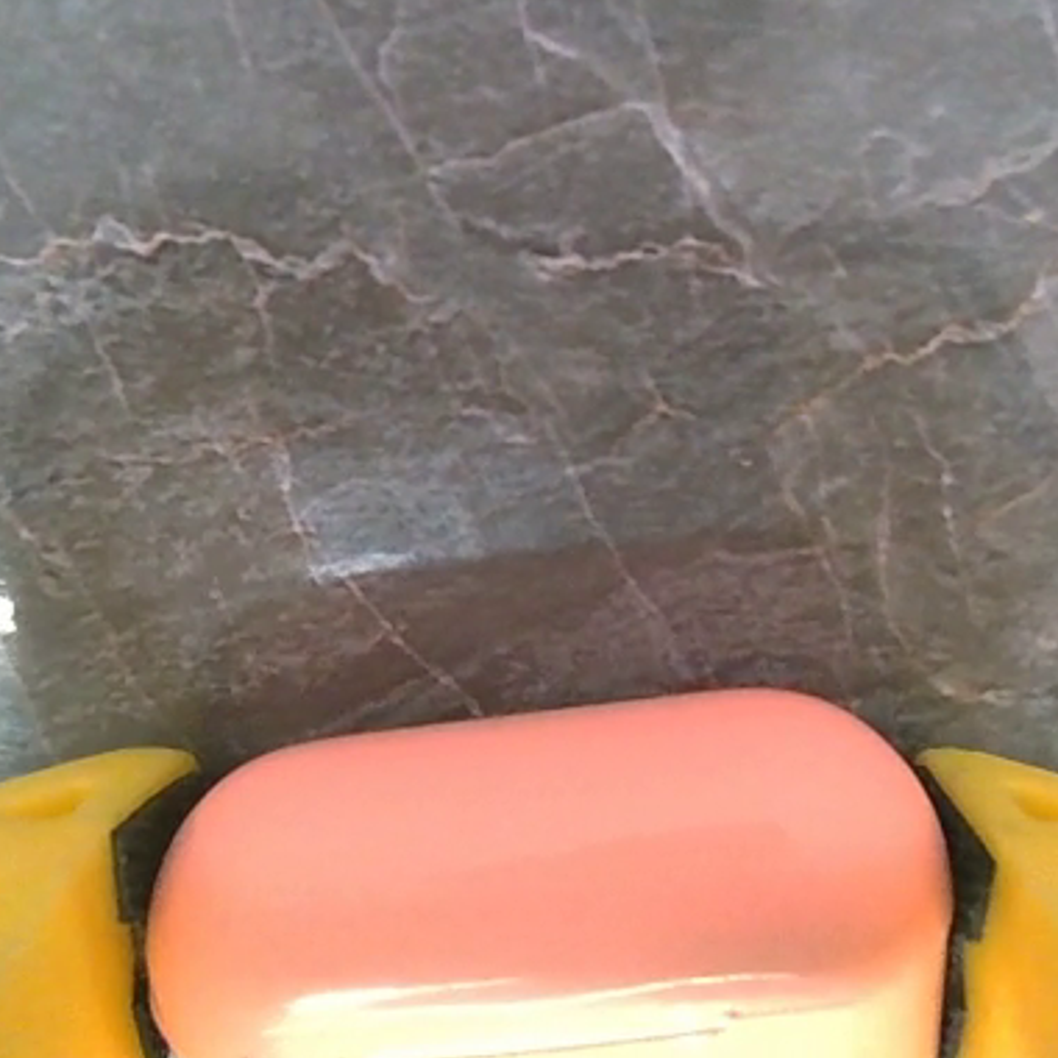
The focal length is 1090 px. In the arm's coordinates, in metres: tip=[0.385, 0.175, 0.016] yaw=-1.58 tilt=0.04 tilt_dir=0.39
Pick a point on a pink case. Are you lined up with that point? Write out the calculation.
Pink case: at (547, 858)
Going straight down, the gripper lands at: (555, 798)
Offset right in the picture ~ 0.000 m
Offset up in the picture ~ 0.012 m (as if seen from straight overhead; perspective puts the point's pixel below the landing spot)
Picture right, in the arm's axes = (cos(yaw), sin(yaw)) = (cos(-1.58), sin(-1.58)) = (-0.009, -1.000)
Picture up, in the arm's axes = (-sin(yaw), cos(yaw)) = (1.000, -0.009)
Move = offset right * picture right + offset up * picture up = 0.000 * (-0.009, -1.000) + 0.012 * (1.000, -0.009) = (0.012, 0.000) m
Goal = tip + move = (0.385, 0.175) + (0.012, 0.000) = (0.397, 0.175) m
Length of the move = sqrt(0.012**2 + 0.000**2) = 0.012 m
Lined up (within 0.02 m)? 0.012 < 0.02, so yes
